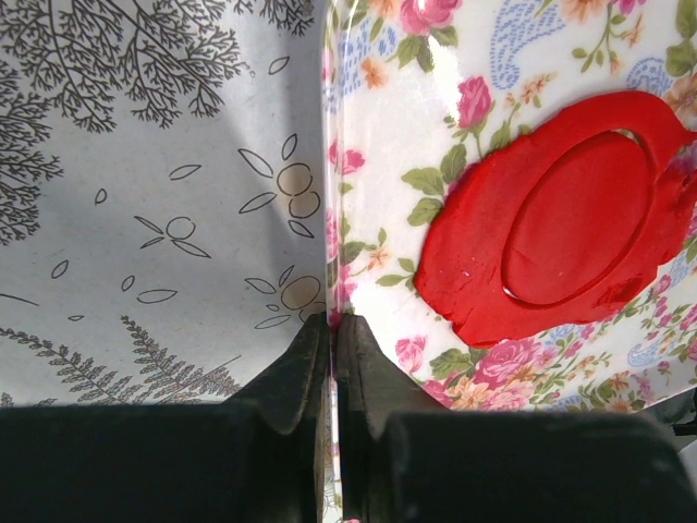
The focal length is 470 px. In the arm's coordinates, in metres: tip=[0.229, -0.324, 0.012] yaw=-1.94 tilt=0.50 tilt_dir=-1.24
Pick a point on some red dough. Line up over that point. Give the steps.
Red dough: pixel (559, 228)
Where the gripper would land: (334, 319)
Gap right in the picture ≈ 0.081 m
Gap up in the picture ≈ 0.022 m
Picture right, in the arm's axes = (cos(yaw), sin(yaw)) = (cos(-1.94), sin(-1.94)) = (-0.361, -0.933)
Picture up, in the arm's axes = (-sin(yaw), cos(yaw)) = (0.933, -0.361)
Move = gap right × picture right + gap up × picture up = 0.081 × (-0.361, -0.933) + 0.022 × (0.933, -0.361) = (-0.009, -0.084) m
New position = tip + move = (0.229, -0.324) + (-0.009, -0.084) = (0.220, -0.408) m
Length of the move = √((-0.009)² + (-0.084)²) = 0.084 m
Lined up to begin with (within 0.02 m)? 0.084 ≥ 0.02, so no
